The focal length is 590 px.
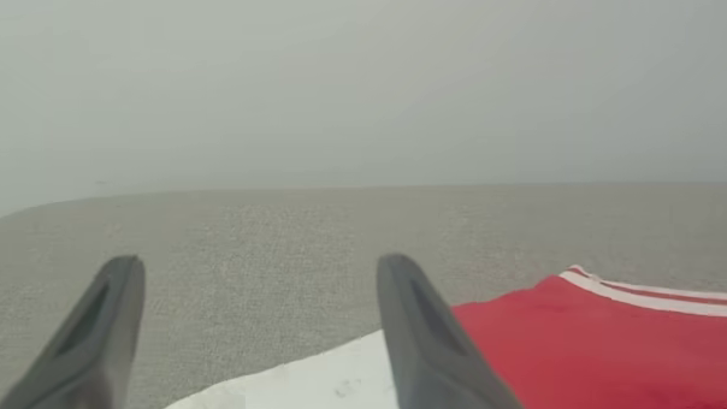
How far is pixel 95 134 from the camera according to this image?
2.089 ft

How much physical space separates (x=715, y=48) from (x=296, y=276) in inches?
18.06

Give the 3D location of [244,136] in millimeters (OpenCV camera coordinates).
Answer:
(-130, -74, 631)

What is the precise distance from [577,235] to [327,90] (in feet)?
1.014

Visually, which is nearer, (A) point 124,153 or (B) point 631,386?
(B) point 631,386

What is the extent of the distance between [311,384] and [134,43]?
46.0 centimetres

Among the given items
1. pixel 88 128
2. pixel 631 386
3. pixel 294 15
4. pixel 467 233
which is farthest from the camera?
pixel 88 128

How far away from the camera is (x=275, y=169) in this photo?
0.648m

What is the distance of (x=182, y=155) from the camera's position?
64.4cm

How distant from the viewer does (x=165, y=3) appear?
0.568 metres

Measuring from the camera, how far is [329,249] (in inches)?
14.70

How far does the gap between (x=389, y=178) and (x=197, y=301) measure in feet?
1.159

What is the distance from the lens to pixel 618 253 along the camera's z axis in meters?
0.360

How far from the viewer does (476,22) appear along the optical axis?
568 millimetres

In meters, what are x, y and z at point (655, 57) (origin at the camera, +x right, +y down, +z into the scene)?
(0.263, -0.134, 0.578)

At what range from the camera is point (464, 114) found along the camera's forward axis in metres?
0.610

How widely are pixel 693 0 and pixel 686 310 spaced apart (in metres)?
0.363

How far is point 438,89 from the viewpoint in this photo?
60.0 centimetres

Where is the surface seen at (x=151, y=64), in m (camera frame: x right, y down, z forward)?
(-0.223, -0.147, 0.597)

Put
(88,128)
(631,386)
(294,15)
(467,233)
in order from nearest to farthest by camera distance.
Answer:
(631,386) → (467,233) → (294,15) → (88,128)

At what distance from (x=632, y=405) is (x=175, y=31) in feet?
1.685

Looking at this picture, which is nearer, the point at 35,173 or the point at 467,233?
the point at 467,233

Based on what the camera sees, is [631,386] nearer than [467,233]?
Yes
